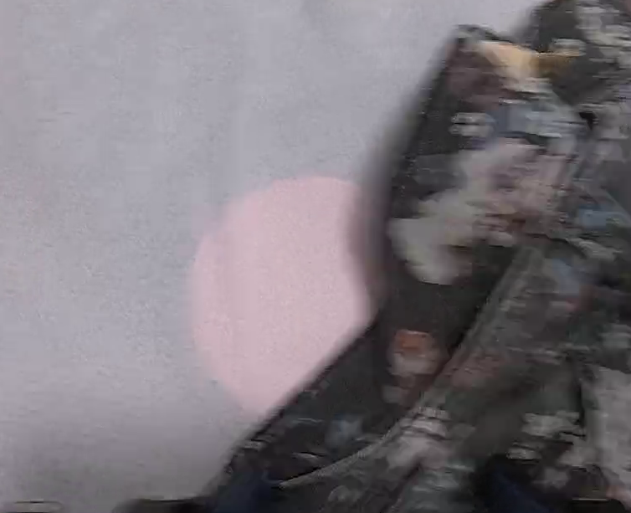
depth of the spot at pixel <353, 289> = 0.178 meters
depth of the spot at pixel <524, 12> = 0.207 meters
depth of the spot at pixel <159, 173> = 0.182 meters
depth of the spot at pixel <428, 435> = 0.151 meters
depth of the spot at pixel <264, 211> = 0.181 meters
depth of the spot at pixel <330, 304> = 0.176 meters
